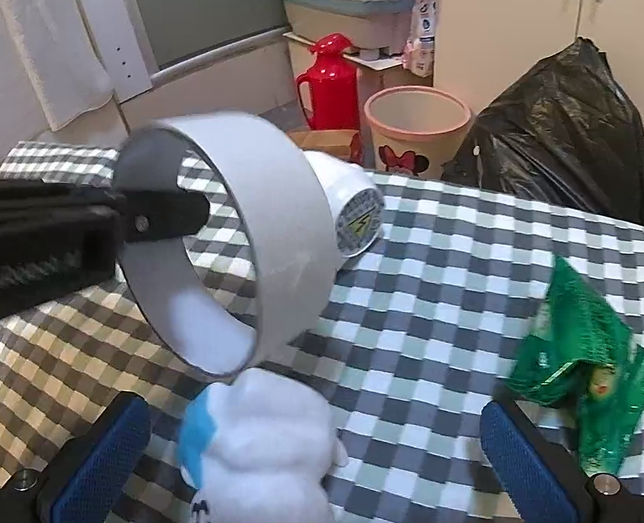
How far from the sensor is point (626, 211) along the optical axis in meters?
0.459

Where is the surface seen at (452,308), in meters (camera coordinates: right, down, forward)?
(0.056, 0.020, 0.164)

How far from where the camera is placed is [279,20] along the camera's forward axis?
1.153 m

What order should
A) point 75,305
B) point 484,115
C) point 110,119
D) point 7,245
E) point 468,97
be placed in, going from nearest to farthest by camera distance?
point 7,245, point 75,305, point 484,115, point 468,97, point 110,119

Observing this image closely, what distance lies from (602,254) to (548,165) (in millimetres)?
461

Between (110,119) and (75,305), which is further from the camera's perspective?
(110,119)

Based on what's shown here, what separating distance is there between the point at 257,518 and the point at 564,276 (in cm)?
12.7

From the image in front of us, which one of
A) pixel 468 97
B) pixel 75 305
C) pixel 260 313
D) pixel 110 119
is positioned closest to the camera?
pixel 260 313

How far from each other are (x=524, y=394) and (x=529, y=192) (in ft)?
1.793

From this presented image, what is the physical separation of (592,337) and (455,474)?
0.065 metres

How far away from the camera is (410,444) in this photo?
5.03 inches

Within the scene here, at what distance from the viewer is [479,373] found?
14.3 cm

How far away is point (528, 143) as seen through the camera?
56.4cm

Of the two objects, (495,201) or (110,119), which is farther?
(110,119)

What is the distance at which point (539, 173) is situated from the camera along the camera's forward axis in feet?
1.820

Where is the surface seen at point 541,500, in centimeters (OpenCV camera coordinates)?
(5.0, 5.2, 6.7)

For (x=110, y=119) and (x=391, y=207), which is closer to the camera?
(x=391, y=207)

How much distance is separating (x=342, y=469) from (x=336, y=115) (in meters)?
0.907

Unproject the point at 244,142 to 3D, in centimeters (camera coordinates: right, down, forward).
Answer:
(-2.0, -3.1, 9.8)

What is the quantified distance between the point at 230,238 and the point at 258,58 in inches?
47.51

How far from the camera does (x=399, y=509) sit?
111 mm

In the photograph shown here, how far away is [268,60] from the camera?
1222 millimetres

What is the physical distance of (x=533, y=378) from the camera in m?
0.110
